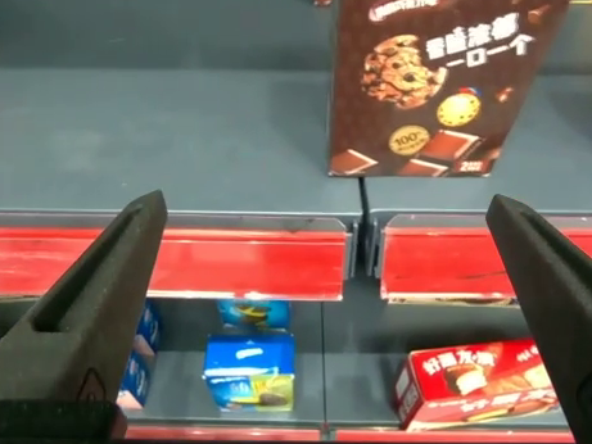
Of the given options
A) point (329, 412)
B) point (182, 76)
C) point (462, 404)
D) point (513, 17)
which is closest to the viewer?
point (513, 17)

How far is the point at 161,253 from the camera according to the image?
0.720 ft

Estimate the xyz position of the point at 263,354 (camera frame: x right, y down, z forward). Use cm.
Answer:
(-3.5, 14.7, 46.4)

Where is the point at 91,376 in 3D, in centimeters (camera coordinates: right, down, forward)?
(-3.8, 2.9, 7.7)

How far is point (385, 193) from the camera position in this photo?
0.741ft

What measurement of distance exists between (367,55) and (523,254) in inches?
4.31

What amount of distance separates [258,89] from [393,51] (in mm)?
136

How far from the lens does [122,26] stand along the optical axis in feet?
1.17

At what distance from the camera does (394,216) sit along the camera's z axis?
211mm

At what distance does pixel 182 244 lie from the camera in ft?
0.71

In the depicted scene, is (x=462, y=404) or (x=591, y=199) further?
(x=462, y=404)

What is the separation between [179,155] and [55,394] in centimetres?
19.8

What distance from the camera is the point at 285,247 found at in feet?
0.71

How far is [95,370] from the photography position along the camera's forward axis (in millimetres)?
79

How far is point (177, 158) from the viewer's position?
0.812ft

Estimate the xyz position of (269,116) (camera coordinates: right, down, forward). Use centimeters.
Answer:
(-1.8, -6.9, 27.2)

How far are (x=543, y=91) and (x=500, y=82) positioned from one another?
12.9cm

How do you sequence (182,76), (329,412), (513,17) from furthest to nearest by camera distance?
1. (329,412)
2. (182,76)
3. (513,17)

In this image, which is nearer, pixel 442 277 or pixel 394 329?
pixel 442 277

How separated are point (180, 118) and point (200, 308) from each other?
42.0 centimetres

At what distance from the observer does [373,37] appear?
0.17 m

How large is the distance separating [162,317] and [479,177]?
0.53 meters

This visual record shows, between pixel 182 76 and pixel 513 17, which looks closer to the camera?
pixel 513 17
